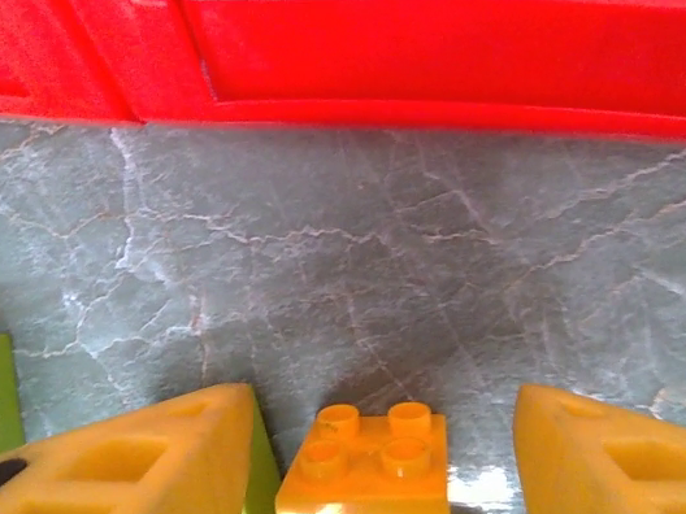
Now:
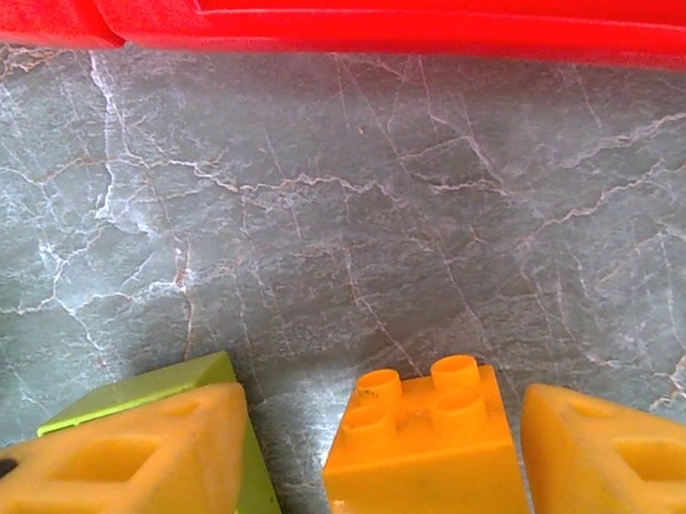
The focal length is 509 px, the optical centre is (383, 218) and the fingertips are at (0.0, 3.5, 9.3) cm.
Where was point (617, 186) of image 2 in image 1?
[596, 234]
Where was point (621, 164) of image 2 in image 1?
[599, 214]
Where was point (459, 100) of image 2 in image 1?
[450, 157]
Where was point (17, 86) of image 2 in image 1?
[43, 147]
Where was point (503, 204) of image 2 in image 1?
[492, 252]
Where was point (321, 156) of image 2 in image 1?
[324, 210]
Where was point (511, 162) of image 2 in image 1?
[498, 214]
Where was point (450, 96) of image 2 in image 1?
[441, 154]
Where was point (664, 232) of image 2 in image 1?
[640, 276]
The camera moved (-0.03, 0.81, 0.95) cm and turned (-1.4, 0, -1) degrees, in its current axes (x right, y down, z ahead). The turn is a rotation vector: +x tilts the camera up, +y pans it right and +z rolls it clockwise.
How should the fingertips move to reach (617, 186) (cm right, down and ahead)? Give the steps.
Same point in image 1: (596, 234)
Lens distortion: small
Corrected for the turn = (596, 234) rotated by (1.4, 0, 1) degrees = (596, 225)
Parallax in y = 225 − 186 = 39 px
Pixels from centre = 225 − 218 = 7 px
Depth = (focal length × move down − pixels from centre × move ahead) / parallax = (509 × 0.81 − 7 × 0.95) / 39 = (412.29 − 6.65) / 39 = 405.64 / 39 = 10.4 cm
Right of the camera = (x − centre x) × depth / focal length = (617 − 383) × 10.4 / 509 = 4.8 cm
Down from the camera = (y − centre y) × depth / focal length = (186 − 218) × 10.4 / 509 = -0.7 cm
From the fingertips = (right, down, depth) − fingertips = (4.8, -0.7, 10.4) − (0.0, 3.5, 9.3) = (4.8, -4.2, 1.1) cm
Between the fingers? no
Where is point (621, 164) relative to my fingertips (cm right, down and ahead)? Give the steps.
Same point in image 1: (599, 214)
Lens distortion: small
Corrected for the turn = (599, 214) rotated by (1.4, 0, 1) degrees = (599, 205)
Parallax in y = 205 − 164 = 41 px
Pixels from centre = 205 − 218 = -13 px
Depth = (focal length × move down − pixels from centre × move ahead) / parallax = (509 × 0.81 − (-13) × 0.95) / 41 = (412.29 − (-12.35)) / 41 = 424.64 / 41 = 10.4 cm
Right of the camera = (x − centre x) × depth / focal length = (621 − 383) × 10.4 / 509 = 4.9 cm
Down from the camera = (y − centre y) × depth / focal length = (164 − 218) × 10.4 / 509 = -1.1 cm
From the fingertips = (right, down, depth) − fingertips = (4.9, -1.1, 10.4) − (0.0, 3.5, 9.3) = (4.9, -4.6, 1.1) cm
Between the fingers? no
